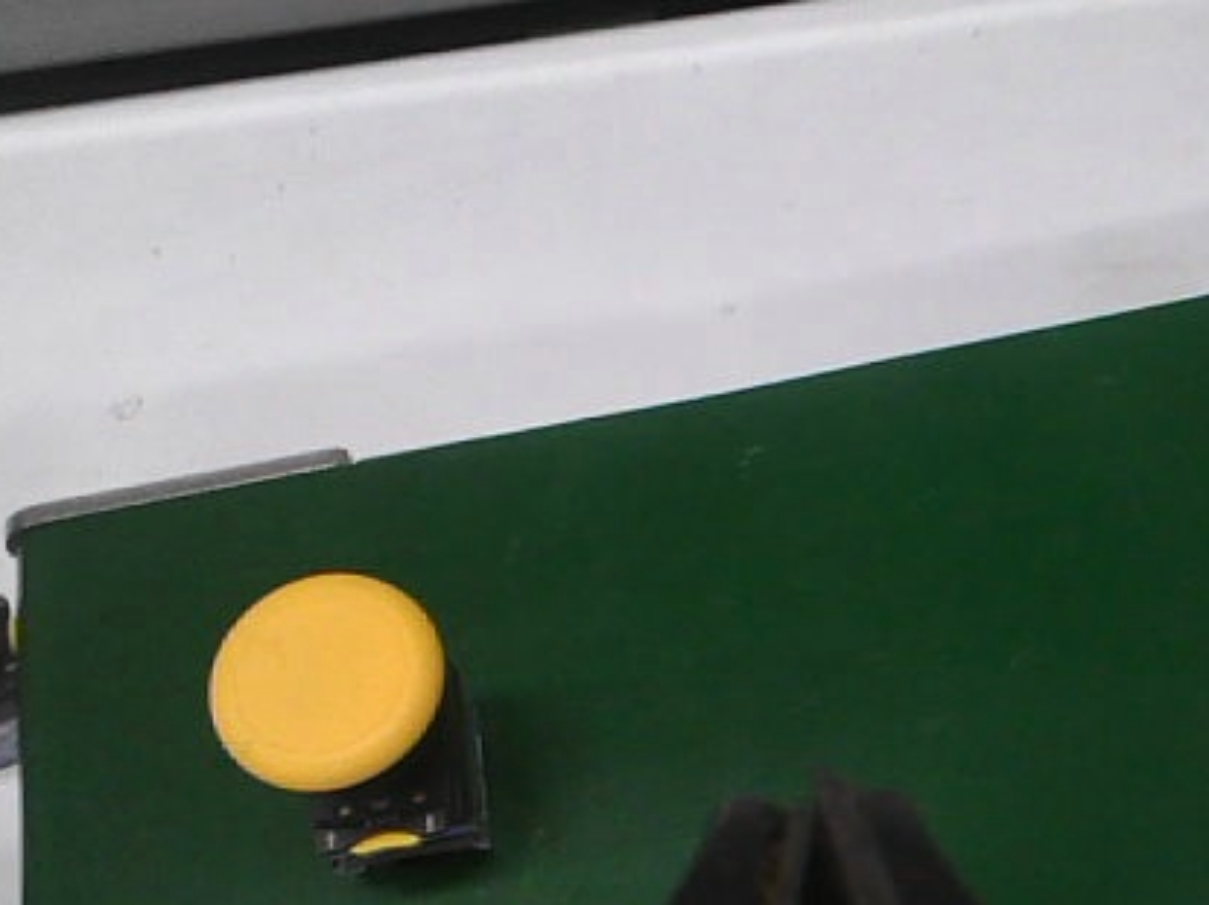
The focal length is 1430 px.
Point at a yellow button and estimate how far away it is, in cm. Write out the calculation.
Location: (328, 669)
Endpoints: (211, 681), (442, 681)
Size in the image = 442 - 211 = 231 px
Real size ≈ 4.0 cm
Distance = focal length × real size / size in the image = 1430 × 4.0 / 231 = 24.8 cm
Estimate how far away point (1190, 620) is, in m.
0.328
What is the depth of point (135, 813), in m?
0.305
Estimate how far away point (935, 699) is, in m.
0.320
